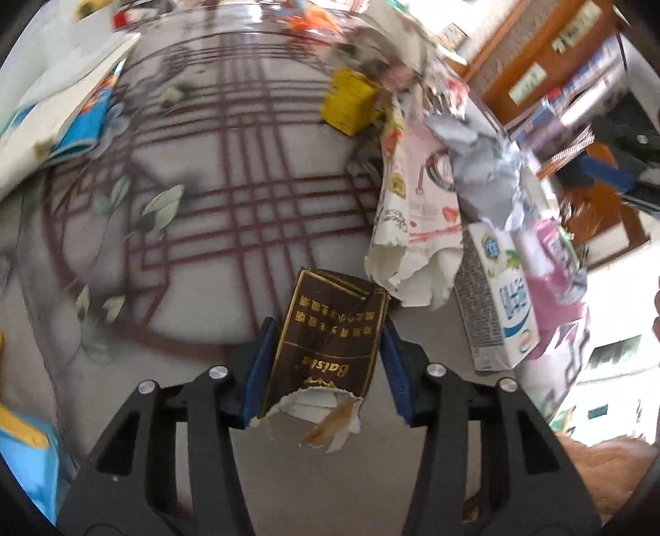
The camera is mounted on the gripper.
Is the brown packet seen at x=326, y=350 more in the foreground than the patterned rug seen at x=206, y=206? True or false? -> true
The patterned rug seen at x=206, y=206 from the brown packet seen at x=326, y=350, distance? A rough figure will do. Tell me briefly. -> Looks like 11 cm.
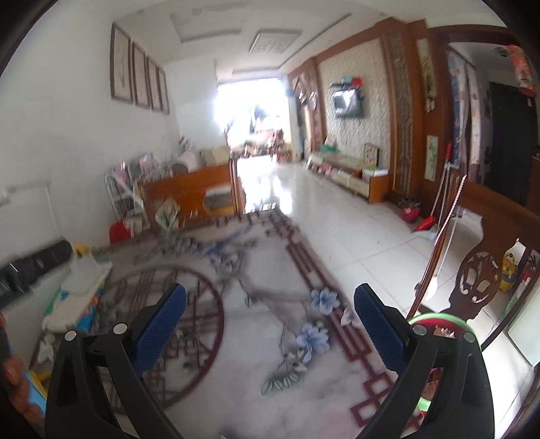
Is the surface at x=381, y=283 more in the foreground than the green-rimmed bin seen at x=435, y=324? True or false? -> false
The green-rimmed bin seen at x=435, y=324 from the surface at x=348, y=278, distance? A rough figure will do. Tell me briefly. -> Looks like 109 cm.
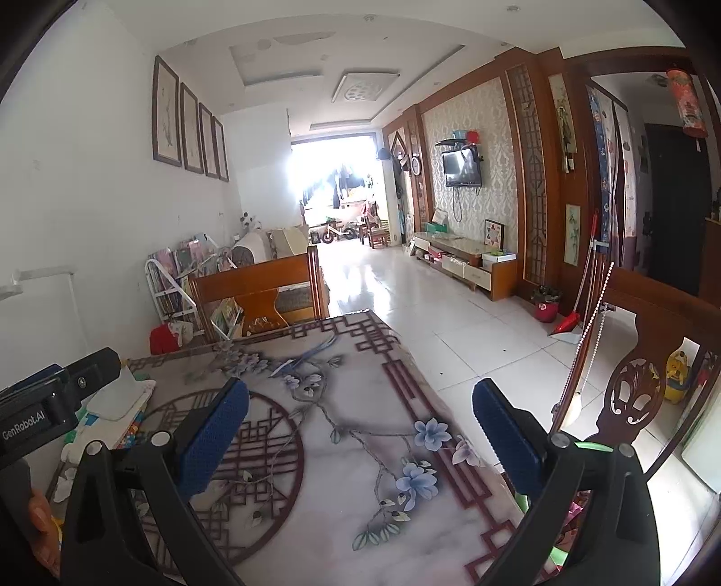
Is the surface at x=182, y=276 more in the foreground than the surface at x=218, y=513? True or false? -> false
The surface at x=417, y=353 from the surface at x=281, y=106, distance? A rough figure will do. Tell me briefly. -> Looks like 334 cm.
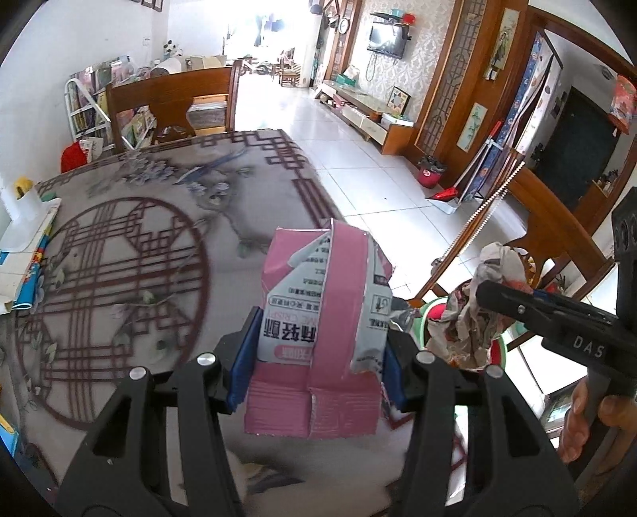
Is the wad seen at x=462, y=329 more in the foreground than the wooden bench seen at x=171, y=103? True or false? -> true
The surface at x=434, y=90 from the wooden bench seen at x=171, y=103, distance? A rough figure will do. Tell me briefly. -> Looks like 237 cm.
